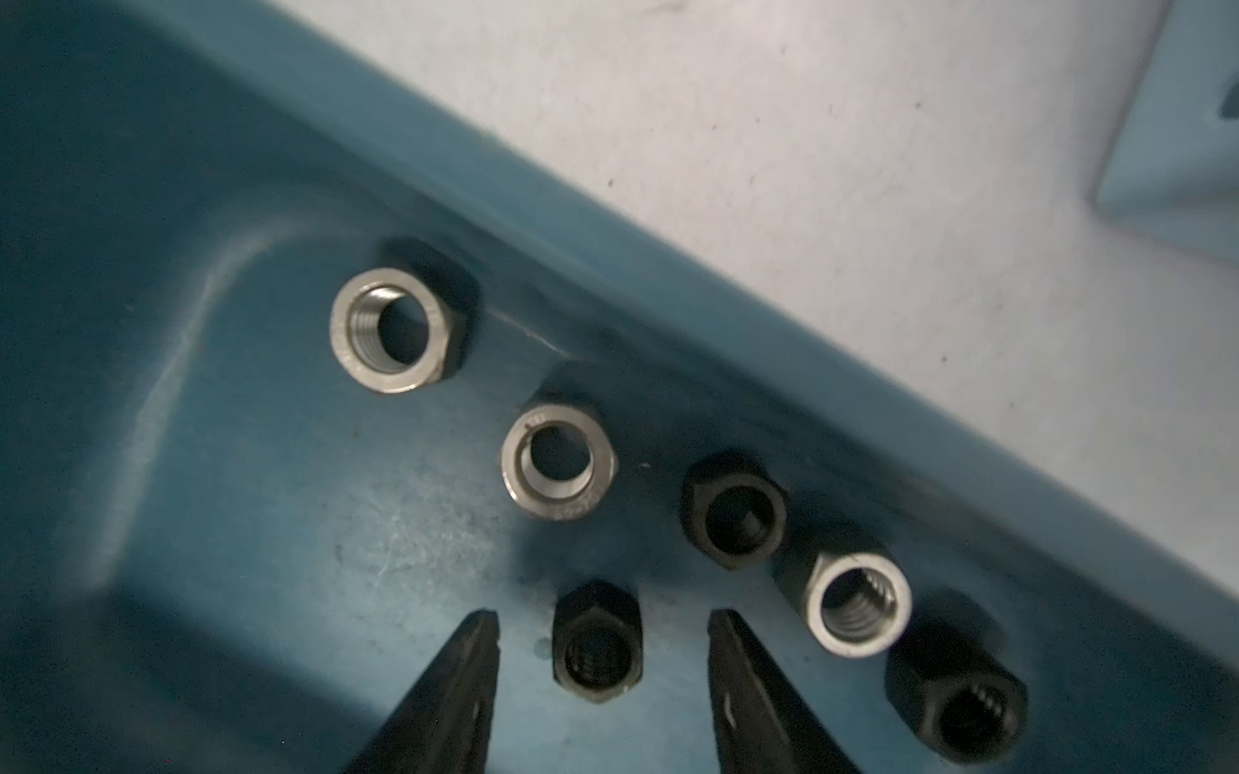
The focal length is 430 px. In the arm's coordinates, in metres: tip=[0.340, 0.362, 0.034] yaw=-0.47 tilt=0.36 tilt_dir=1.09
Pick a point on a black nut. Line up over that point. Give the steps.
Black nut: at (595, 635)
Going straight down, the gripper lands at: (606, 630)
Gap right in the image ≈ -0.002 m
Gap up in the image ≈ -0.005 m
Image right, in the arm's axes = (cos(yaw), sin(yaw)) = (cos(-0.47), sin(-0.47)) = (0.892, -0.453)
Image up, in the arm's axes = (-sin(yaw), cos(yaw)) = (0.453, 0.892)
Move = gap right · image right + gap up · image up = -0.002 · (0.892, -0.453) + (-0.005) · (0.453, 0.892) = (-0.004, -0.004) m
Target = tip + move = (0.340, 0.362) + (-0.004, -0.004) = (0.336, 0.358) m
Distance to move = √((-0.004)² + (-0.004)²) = 0.006 m
Already lined up (within 0.02 m)? 0.006 < 0.02, so yes
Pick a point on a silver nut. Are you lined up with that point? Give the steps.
Silver nut: at (845, 587)
Going straight down, the gripper lands at: (606, 630)
Gap right in the image ≈ 0.057 m
Gap up in the image ≈ 0.007 m
Image right, in the arm's axes = (cos(yaw), sin(yaw)) = (cos(-0.47), sin(-0.47)) = (0.892, -0.453)
Image up, in the arm's axes = (-sin(yaw), cos(yaw)) = (0.453, 0.892)
Move = gap right · image right + gap up · image up = 0.057 · (0.892, -0.453) + 0.007 · (0.453, 0.892) = (0.054, -0.020) m
Target = tip + move = (0.340, 0.362) + (0.054, -0.020) = (0.394, 0.342) m
Distance to move = √(0.054² + (-0.020)²) = 0.058 m
Lined up (within 0.02 m)? 0.058 ≥ 0.02, so no
